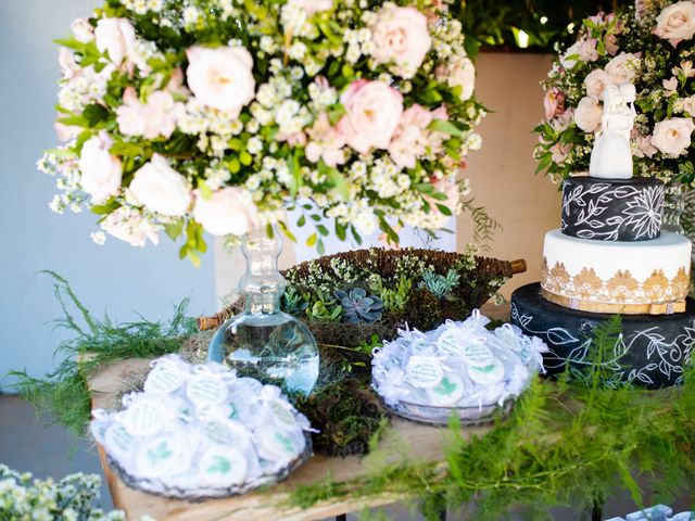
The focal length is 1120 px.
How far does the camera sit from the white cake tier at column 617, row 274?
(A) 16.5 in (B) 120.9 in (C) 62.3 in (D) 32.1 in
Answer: C
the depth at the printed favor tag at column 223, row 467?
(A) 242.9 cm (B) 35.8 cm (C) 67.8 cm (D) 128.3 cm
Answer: D
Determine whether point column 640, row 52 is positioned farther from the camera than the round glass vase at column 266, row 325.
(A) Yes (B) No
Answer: A
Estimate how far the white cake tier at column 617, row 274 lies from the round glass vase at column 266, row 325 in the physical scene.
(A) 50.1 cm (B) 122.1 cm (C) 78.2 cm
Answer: A
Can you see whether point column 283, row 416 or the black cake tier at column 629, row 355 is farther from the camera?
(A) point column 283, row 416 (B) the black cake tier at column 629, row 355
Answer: B
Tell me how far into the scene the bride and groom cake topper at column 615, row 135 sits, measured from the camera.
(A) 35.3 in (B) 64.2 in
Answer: B
